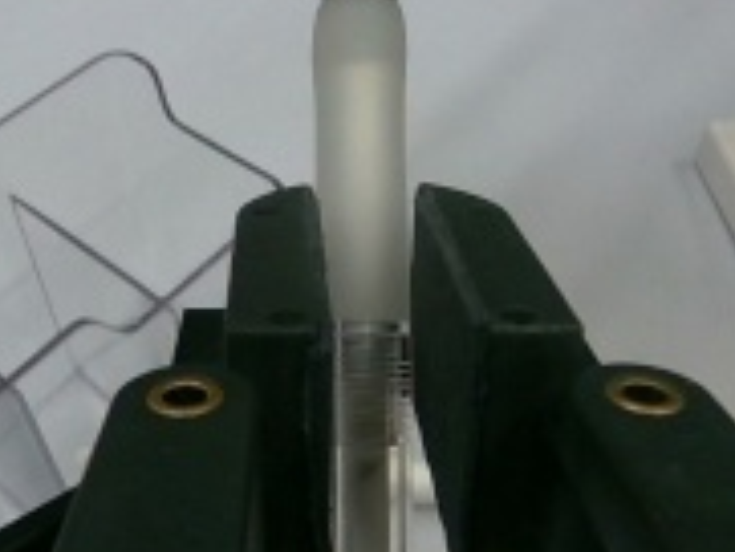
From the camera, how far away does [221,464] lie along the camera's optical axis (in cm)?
6.4

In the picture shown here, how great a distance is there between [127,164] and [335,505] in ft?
0.581

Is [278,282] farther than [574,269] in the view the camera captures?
No

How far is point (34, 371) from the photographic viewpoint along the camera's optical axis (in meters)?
0.167

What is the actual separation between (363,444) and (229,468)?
32mm

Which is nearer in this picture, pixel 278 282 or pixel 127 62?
pixel 278 282

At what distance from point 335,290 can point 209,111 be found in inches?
11.35

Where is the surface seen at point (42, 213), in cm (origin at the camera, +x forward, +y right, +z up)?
(23.1, -8.7, 1.7)

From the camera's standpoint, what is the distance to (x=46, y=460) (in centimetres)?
18.6

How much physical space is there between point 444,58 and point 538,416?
33.7cm

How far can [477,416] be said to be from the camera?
8.0cm

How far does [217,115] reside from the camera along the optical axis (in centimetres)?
36.8

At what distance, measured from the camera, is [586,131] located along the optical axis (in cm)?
37.1

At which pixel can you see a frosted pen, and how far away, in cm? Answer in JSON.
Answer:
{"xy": [367, 123], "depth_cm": 9.6}

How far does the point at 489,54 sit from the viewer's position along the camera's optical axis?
402 millimetres

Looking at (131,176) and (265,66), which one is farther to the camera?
(265,66)

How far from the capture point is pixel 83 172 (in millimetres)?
237

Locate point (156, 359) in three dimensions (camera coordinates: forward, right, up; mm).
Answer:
(203, -49, -19)
